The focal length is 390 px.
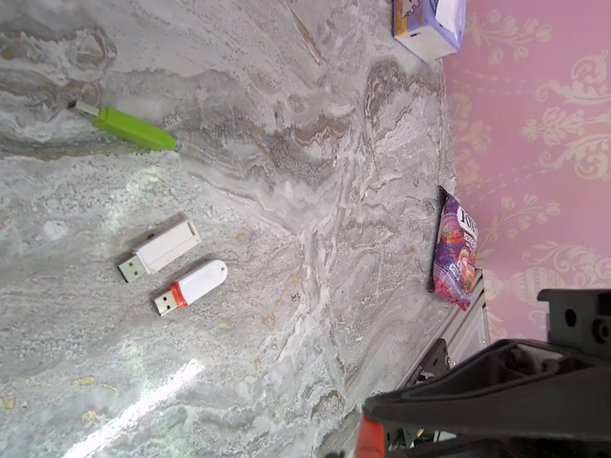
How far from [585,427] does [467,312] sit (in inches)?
24.37

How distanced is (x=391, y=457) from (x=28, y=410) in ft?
0.713

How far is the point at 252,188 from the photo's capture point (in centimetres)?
33.1

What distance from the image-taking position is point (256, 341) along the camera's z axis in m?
0.332

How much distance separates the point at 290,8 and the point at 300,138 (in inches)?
4.20

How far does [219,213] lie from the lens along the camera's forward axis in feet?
1.012

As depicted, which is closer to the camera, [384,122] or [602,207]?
[384,122]

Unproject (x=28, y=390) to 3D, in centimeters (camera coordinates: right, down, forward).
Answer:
(-14.2, 8.0, 22.5)

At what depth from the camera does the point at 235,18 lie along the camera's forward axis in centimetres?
32.4

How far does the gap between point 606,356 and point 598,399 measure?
17 millimetres

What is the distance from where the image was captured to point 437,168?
1.947 ft

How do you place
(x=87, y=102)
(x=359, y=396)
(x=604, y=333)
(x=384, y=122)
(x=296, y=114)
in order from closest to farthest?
1. (x=604, y=333)
2. (x=87, y=102)
3. (x=296, y=114)
4. (x=359, y=396)
5. (x=384, y=122)

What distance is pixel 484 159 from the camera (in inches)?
26.31

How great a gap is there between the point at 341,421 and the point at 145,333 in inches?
9.47

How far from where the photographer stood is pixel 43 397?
0.750ft

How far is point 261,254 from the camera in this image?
33.7 centimetres

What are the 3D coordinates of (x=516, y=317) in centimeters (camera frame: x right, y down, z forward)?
(42.5, 16.8, 72.3)

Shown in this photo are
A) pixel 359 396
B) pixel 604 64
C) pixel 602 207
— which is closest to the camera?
pixel 359 396

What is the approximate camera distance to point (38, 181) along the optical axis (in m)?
0.231

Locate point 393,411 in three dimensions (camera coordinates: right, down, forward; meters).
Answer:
(0.030, 0.057, 0.125)

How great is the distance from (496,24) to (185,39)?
520 mm

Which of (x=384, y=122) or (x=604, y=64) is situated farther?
(x=604, y=64)

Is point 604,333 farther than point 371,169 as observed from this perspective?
No
